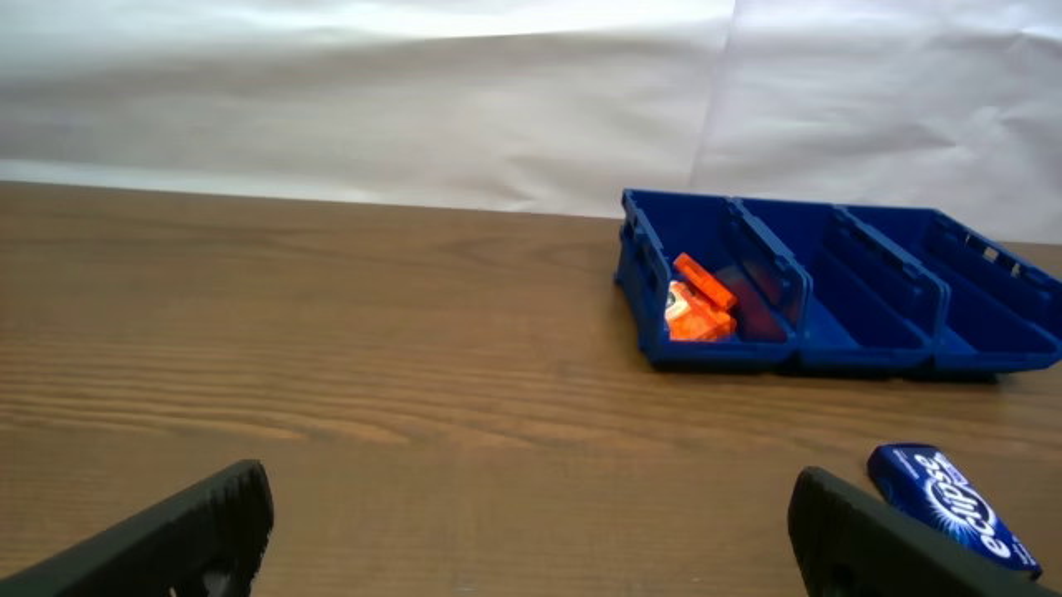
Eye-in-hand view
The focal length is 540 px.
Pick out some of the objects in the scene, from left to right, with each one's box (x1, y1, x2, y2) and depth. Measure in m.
- blue plastic bin: [616, 191, 808, 368], 0.389 m
- orange snack package: [665, 282, 717, 340], 0.405 m
- orange snack package: [674, 254, 737, 312], 0.444 m
- blue plastic bin: [737, 199, 946, 370], 0.427 m
- blue plastic bin: [848, 206, 1062, 371], 0.405 m
- blue gum pack: [868, 443, 1042, 579], 0.286 m

